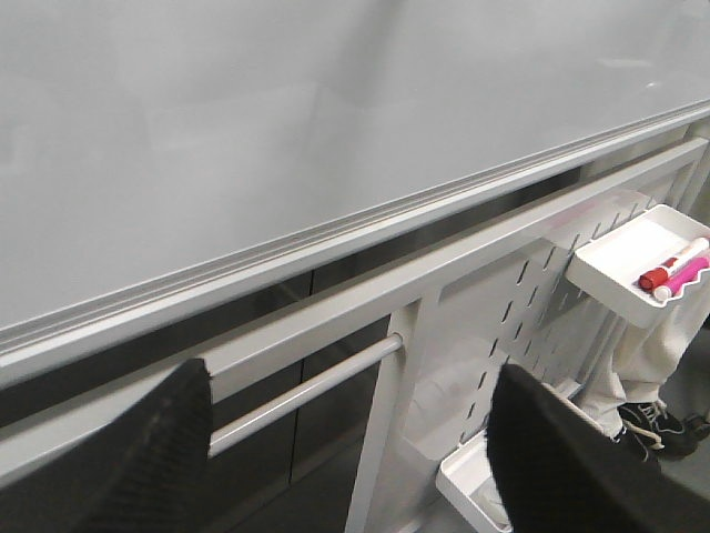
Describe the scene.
A smooth grey tabletop with a pale metal frame runs diagonally across the view, with dark gripper fingers at the bottom edge. On the right, a white tray holds a red and a pink marker-like object. Beneath it, someone's light trouser leg and dark shoe are partly visible.

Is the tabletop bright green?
No, it's grey.

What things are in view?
Grey tabletop, metal frame, slotted panel, white trays, red and pink markers, trouser leg, dark shoe, gripper fingers.

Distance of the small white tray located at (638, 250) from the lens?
Somewhere near 54.8cm.

